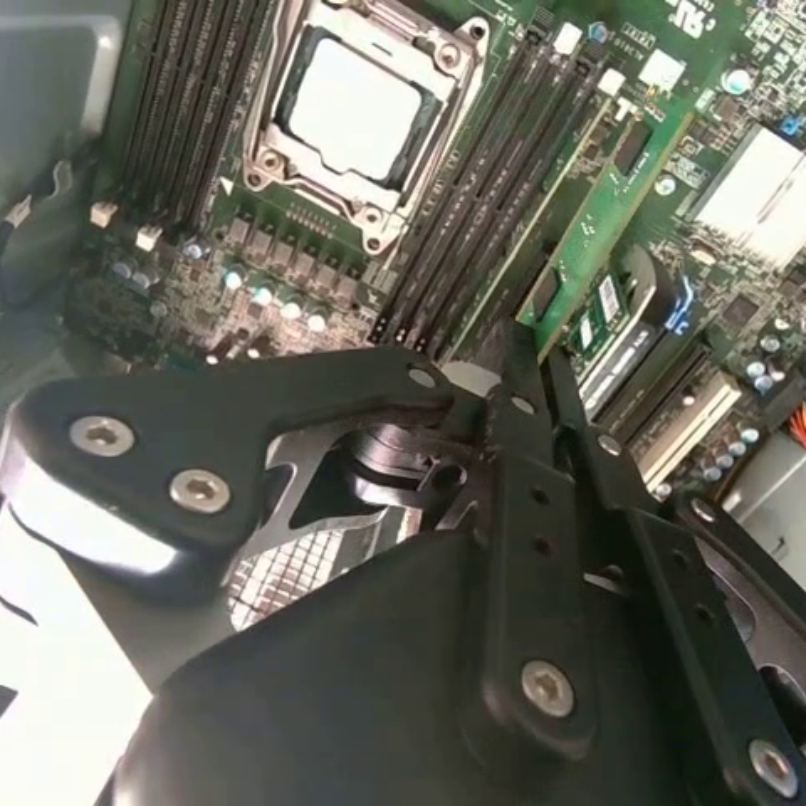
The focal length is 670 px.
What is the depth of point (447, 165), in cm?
27.1
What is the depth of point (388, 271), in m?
0.298
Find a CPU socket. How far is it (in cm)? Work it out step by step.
Location: (368, 91)
Edge pixels: (262, 87), (451, 142)
Size in pixels = sqrt((451 - 262)^2 + (142 - 87)^2) = 197 px
Real size ≈ 7.6 cm
Distance = focal length * real size / size in pixels = 670 * 7.6 / 197 = 25.8 cm
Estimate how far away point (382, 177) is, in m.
0.269
